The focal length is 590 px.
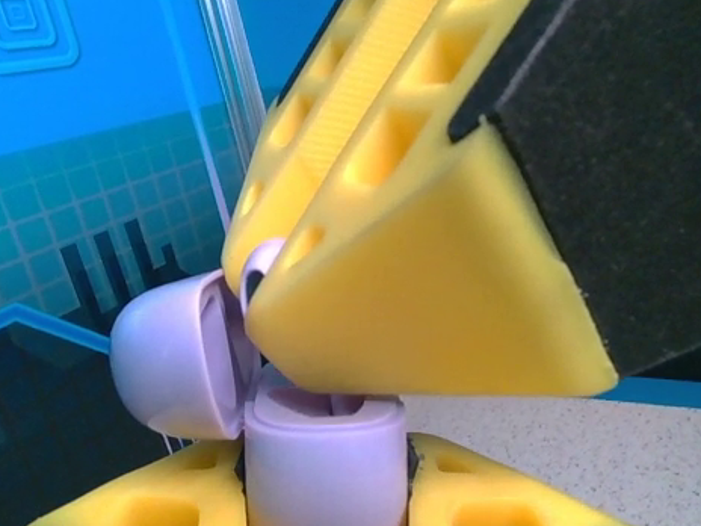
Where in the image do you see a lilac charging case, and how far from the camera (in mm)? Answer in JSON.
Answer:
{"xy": [325, 520], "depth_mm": 63}

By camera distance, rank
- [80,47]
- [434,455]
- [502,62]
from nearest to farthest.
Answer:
[502,62] < [434,455] < [80,47]

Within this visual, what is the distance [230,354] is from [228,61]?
2.570 feet

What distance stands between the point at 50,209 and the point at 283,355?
0.611 meters

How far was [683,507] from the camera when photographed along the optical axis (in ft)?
1.629

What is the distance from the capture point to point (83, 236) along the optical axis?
0.629 m

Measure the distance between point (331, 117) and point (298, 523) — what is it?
0.055 metres

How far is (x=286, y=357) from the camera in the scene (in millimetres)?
72

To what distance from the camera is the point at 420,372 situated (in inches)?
2.66

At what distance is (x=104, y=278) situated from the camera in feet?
2.130

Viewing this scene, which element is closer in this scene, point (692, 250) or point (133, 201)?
point (692, 250)

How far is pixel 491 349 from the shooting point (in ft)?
0.206

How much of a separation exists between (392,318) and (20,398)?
0.616 m

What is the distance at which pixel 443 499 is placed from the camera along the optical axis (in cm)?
6.8

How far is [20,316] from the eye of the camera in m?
0.568

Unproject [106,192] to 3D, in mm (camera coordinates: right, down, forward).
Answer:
(-278, -80, 654)

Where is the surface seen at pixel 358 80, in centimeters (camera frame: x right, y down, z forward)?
(0.1, -2.7, 8.7)
